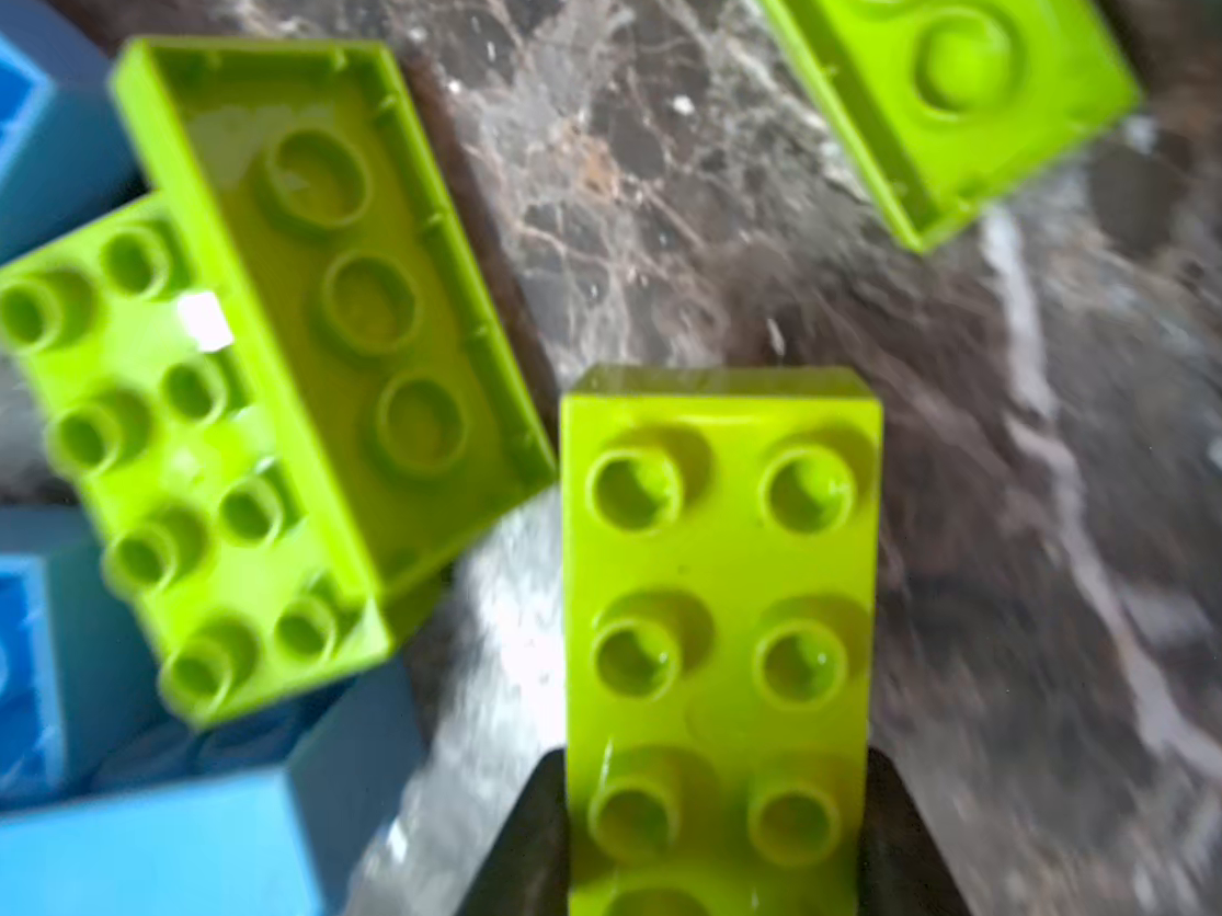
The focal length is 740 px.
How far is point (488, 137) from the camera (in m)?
0.108
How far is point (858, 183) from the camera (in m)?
0.106
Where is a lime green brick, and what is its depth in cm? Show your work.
Location: (723, 470)
Edge pixels: (568, 685), (868, 685)
Size in the image = 868 − 568 = 300 px
True size ≈ 3.0 cm
Distance = focal length × true size / size in the image = 740 × 3.0 / 300 = 7.4 cm
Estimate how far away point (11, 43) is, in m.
0.088
